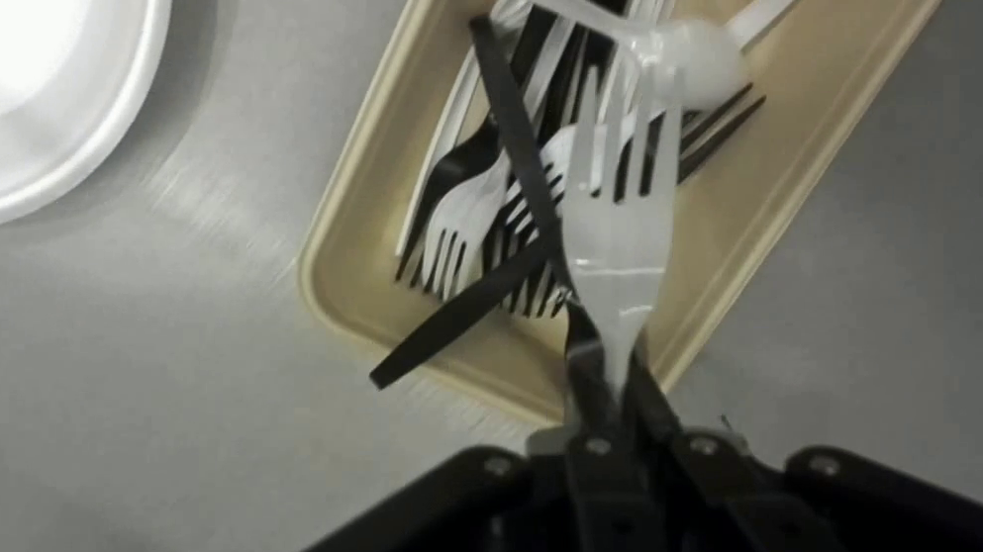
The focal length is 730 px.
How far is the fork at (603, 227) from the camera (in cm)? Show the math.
Physical size ≈ 2.7 cm
Edge pixels: (562, 223), (671, 235)
Size in pixels = sqrt((671 - 562)^2 + (235 - 223)^2) = 110 px
Distance = focal length * physical size / size in pixels = 730 * 2.7 / 110 = 17.9 cm
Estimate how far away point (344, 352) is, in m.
0.33
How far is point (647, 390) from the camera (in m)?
0.15
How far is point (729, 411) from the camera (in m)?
0.34
